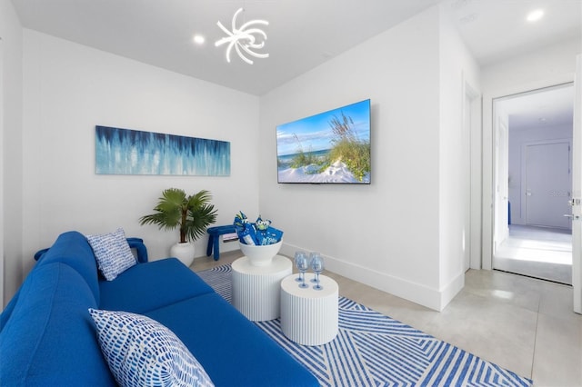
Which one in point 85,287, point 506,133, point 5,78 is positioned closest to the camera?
point 85,287

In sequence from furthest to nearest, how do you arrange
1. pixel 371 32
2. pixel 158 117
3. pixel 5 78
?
pixel 158 117 > pixel 371 32 > pixel 5 78

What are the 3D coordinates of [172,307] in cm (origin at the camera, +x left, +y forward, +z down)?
(74, 150, 71)

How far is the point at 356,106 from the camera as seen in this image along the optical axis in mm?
2764

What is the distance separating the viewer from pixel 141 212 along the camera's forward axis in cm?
330

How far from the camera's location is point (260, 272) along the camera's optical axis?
2.04 meters

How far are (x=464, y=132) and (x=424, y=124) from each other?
91 cm

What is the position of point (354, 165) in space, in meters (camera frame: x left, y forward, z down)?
(-0.75, 2.85, -0.33)

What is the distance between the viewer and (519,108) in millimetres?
4551

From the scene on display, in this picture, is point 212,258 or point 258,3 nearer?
point 258,3

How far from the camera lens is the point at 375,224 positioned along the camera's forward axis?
2.76m

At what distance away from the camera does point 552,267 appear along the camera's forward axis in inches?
127

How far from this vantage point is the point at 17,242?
2354 millimetres

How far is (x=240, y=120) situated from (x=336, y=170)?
2158 millimetres

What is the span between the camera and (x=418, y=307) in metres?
2.31

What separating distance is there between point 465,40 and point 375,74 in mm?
1059

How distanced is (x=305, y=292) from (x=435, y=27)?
2.63 meters

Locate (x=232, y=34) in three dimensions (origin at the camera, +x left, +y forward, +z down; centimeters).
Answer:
(48, 198, -131)

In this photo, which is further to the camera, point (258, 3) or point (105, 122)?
point (105, 122)

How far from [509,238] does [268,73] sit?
5730 mm

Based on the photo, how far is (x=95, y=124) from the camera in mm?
2953

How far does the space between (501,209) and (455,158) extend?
298 centimetres
